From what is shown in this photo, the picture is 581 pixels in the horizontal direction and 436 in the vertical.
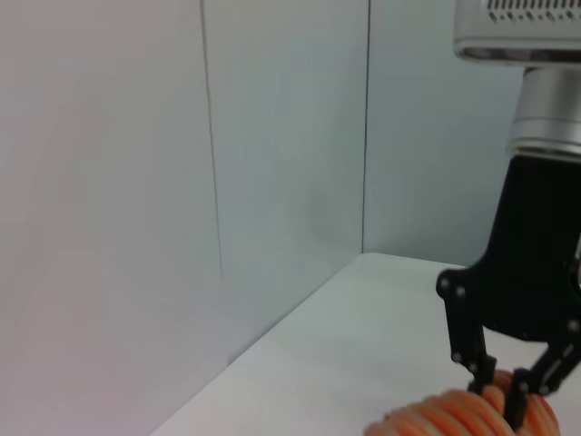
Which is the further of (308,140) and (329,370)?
(308,140)

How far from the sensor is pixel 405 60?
0.869m

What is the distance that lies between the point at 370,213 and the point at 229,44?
0.473 m

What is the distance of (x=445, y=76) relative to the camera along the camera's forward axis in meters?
0.853

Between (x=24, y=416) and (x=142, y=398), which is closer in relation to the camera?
(x=24, y=416)

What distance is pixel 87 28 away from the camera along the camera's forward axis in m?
0.416

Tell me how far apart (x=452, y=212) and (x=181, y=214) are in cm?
52.6

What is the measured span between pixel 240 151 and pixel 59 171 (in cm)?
23.6

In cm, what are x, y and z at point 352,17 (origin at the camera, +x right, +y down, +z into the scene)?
(10.1, -30.0, 82.2)

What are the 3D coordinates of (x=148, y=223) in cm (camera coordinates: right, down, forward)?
(-12.2, 0.3, 49.9)

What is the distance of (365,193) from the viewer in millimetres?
953

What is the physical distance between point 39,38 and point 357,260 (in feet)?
2.167

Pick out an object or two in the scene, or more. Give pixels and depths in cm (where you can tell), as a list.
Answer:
- bread (454, 420)
- grey wall (182, 183): 53.4 cm

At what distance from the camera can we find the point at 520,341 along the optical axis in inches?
26.53

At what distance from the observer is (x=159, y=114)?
0.493m

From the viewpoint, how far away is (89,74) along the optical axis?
1.389 feet

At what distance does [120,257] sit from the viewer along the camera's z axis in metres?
0.473

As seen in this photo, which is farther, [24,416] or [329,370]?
[329,370]
